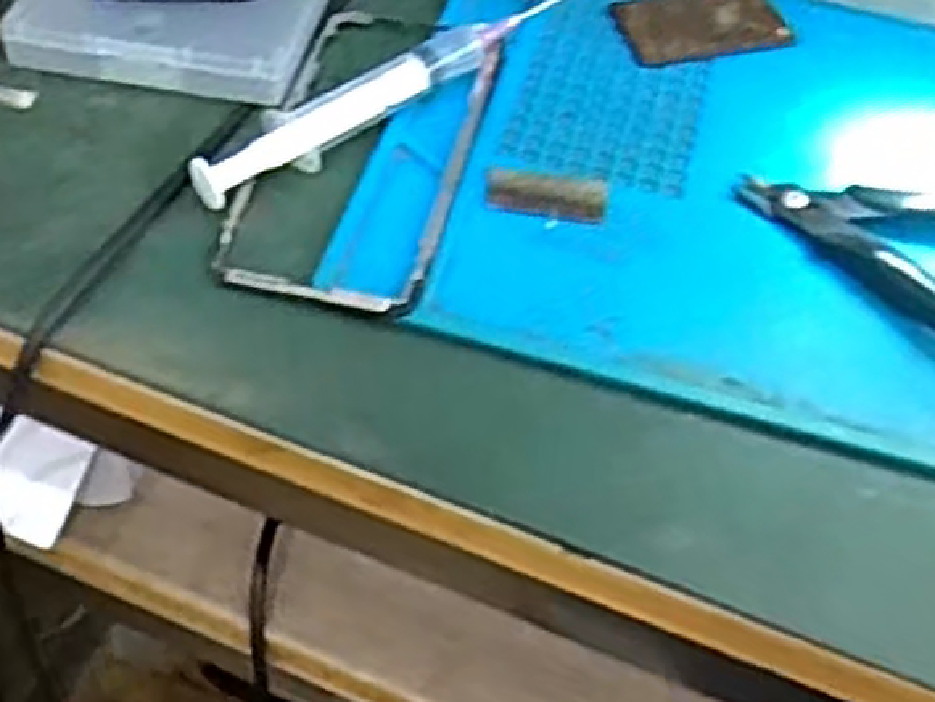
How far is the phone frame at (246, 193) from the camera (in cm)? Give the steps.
Edges: (490, 49), (397, 315)
Physical span ≈ 9.5 cm
Span in the image = √((490 - 397)² + (315 - 49)²) = 282 px
Focal length ≈ 1180 px
Depth = focal length × physical span / span in the image = 1180 × 9.5 / 282 = 39.8 cm
